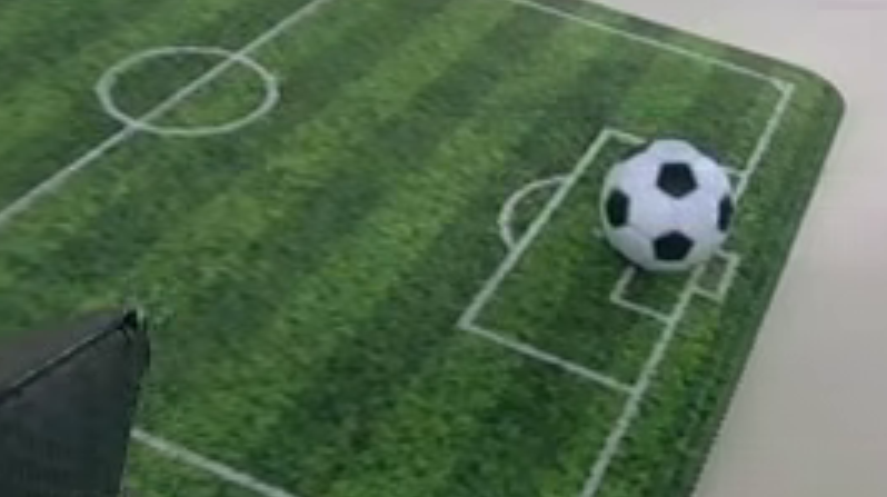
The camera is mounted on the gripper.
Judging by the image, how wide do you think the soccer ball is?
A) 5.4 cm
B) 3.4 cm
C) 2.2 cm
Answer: C
